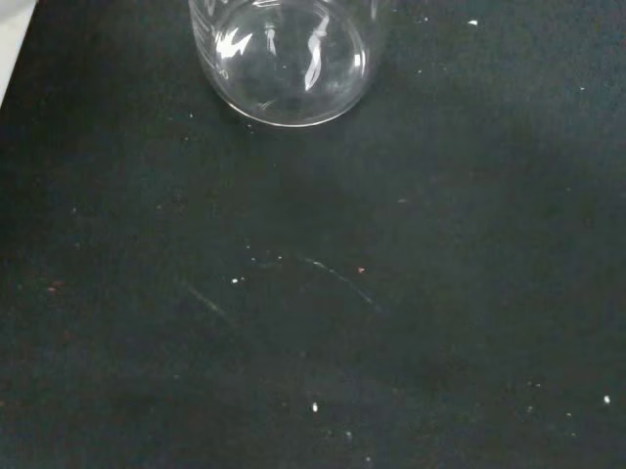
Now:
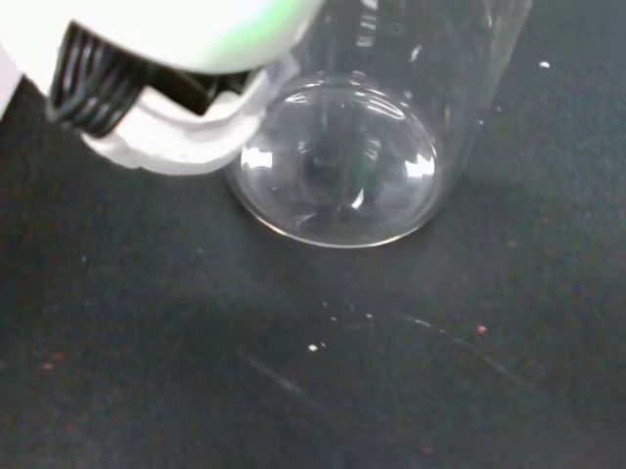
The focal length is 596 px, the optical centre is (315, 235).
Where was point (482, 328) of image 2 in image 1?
[362, 269]
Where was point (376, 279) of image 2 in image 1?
[288, 229]
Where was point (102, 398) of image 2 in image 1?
[88, 311]
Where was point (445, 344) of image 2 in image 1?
[331, 280]
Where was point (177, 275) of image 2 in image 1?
[141, 223]
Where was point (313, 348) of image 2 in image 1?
[235, 281]
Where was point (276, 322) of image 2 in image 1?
[210, 261]
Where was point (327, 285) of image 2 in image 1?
[251, 233]
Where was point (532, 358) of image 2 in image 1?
[393, 292]
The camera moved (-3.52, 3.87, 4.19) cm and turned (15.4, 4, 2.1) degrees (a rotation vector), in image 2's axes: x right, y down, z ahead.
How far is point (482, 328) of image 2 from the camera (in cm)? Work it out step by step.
Same point in image 1: (362, 269)
Lens distortion: small
Corrected for the turn = (362, 269) rotated by (-15.4, -4, -2.1) degrees = (326, 435)
Parallax in x = 326 - 482 = -156 px
Pixels from centre = 326 - 315 = 11 px
Depth = (focal length * move right - pixels from centre * move ahead) / parallax = (596 * (-3.52) - 11 * 4.19) / (-156) = (-2097.92 - 46.09) / (-156) = -2144.01 / (-156) = 13.7 cm
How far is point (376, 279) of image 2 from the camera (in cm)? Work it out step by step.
Same point in image 1: (288, 229)
Lens distortion: small
Corrected for the turn = (288, 229) rotated by (-15.4, -4, -2.1) degrees = (247, 395)
Parallax in x = 247 - 376 = -129 px
Pixels from centre = 247 - 315 = -68 px
Depth = (focal length * move right - pixels from centre * move ahead) / parallax = (596 * (-3.52) - (-68) * 4.19) / (-129) = (-2097.92 - (-284.92)) / (-129) = -1813 / (-129) = 14.1 cm
